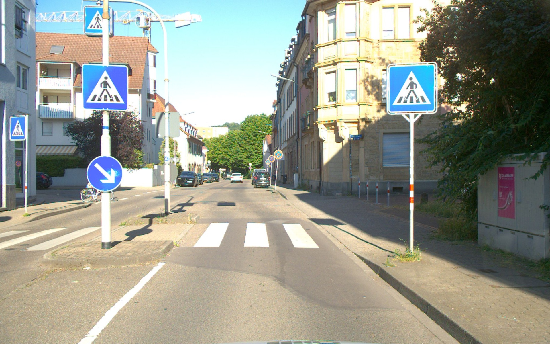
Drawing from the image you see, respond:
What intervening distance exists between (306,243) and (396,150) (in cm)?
1744

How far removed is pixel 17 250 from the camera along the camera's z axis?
955cm

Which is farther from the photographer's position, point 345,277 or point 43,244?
point 43,244

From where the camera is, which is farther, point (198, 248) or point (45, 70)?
point (45, 70)

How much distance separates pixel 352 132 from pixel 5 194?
16947mm

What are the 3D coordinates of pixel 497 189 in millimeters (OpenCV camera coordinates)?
(3952, 350, 8392)

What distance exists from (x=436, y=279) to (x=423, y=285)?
582mm

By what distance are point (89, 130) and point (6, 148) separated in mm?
25496

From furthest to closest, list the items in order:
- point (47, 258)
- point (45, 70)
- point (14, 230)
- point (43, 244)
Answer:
point (45, 70)
point (14, 230)
point (43, 244)
point (47, 258)

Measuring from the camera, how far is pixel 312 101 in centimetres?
3323

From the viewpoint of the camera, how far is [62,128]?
4649cm

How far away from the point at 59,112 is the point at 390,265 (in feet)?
149

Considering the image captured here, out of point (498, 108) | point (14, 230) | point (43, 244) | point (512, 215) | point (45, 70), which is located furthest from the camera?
point (45, 70)

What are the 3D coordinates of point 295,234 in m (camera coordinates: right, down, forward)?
(0.39, 1.49, 11.01)

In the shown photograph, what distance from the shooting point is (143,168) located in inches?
1759

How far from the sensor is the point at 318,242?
1015cm

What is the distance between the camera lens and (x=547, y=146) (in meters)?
7.06

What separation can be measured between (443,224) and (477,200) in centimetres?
116

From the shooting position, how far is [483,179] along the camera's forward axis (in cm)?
885

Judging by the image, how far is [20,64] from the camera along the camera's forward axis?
2226 centimetres

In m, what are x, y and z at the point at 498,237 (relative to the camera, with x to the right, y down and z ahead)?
(3.94, 1.17, 8.35)

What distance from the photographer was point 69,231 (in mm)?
12584

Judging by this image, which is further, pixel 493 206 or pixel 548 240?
pixel 493 206
